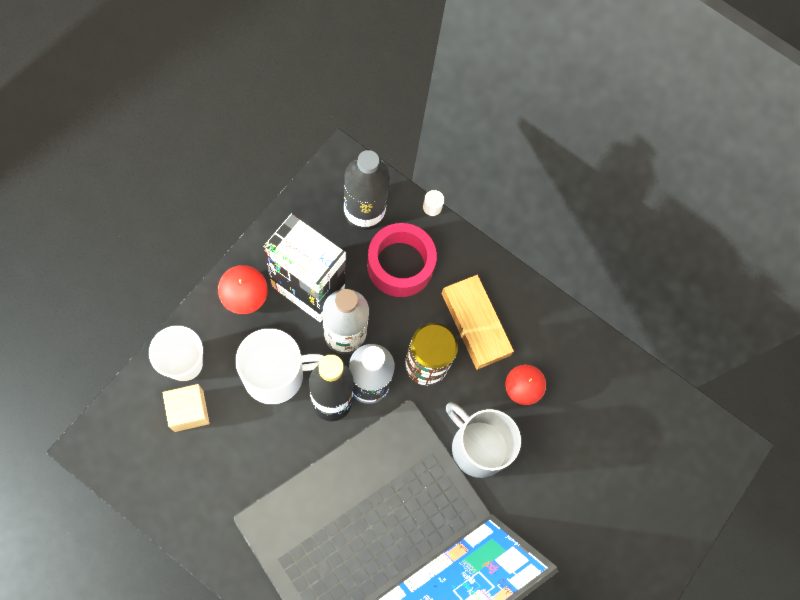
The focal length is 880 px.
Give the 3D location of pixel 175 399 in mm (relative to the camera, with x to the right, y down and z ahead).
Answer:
(-318, 141, 1249)

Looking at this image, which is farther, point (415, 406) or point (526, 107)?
point (526, 107)

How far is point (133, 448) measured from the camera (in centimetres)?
127.4

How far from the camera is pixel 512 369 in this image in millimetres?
1315

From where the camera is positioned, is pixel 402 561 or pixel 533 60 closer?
pixel 402 561

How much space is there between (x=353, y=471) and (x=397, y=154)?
4.003 ft

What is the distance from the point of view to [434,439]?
1.30 meters

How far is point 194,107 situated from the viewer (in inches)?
91.24

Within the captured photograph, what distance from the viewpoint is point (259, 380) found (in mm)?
1312

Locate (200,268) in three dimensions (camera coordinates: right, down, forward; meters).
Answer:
(-0.495, -0.078, 2.187)

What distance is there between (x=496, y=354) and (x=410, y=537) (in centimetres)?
29.5

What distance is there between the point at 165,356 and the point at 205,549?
0.928 feet

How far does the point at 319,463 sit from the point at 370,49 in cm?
145.9

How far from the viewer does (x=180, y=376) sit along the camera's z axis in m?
1.23

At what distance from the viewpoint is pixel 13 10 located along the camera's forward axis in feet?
7.76

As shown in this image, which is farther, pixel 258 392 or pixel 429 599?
pixel 258 392

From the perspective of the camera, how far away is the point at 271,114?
2327 mm
